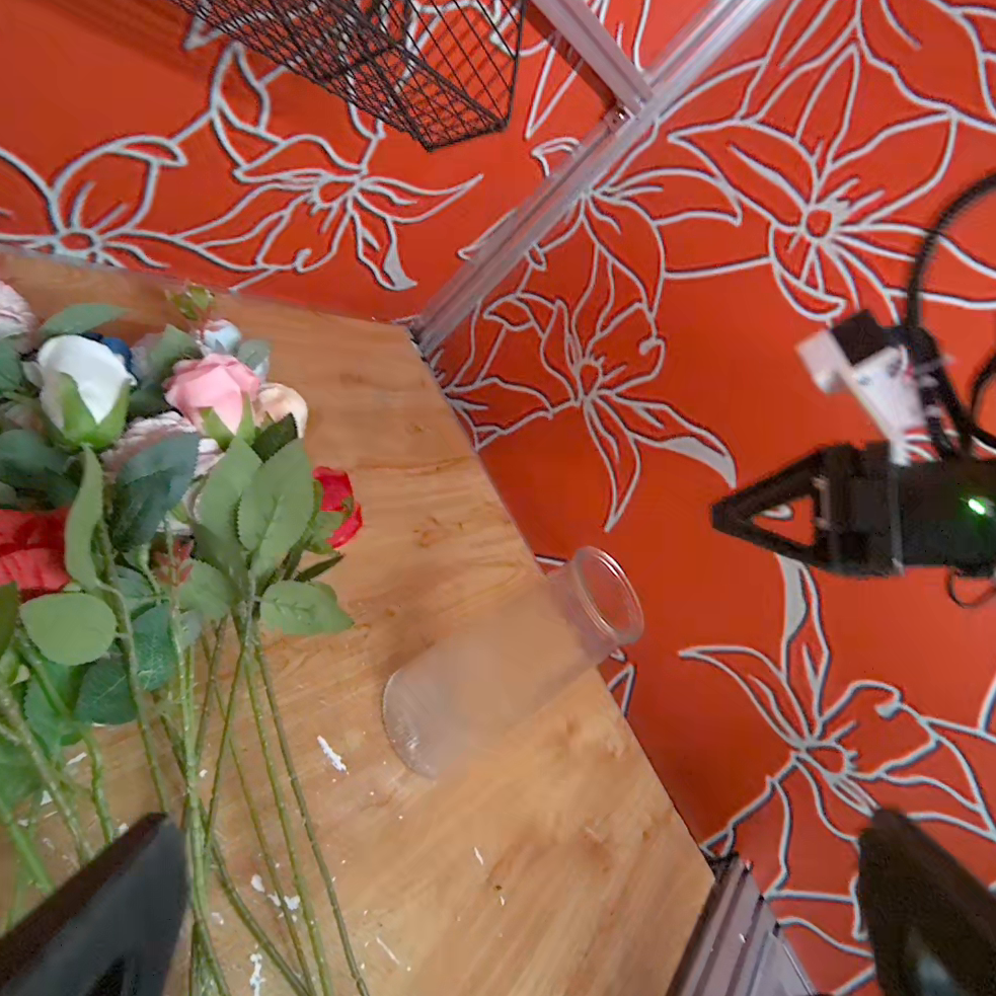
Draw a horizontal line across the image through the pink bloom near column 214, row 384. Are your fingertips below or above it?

below

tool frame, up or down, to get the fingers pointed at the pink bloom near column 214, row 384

down

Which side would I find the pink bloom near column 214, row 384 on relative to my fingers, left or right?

left

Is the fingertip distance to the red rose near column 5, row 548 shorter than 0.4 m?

yes

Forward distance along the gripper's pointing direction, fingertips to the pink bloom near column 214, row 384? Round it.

35 cm

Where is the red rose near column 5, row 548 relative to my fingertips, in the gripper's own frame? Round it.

left by 23 cm, then down by 9 cm, then forward by 20 cm

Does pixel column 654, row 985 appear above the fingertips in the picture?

no

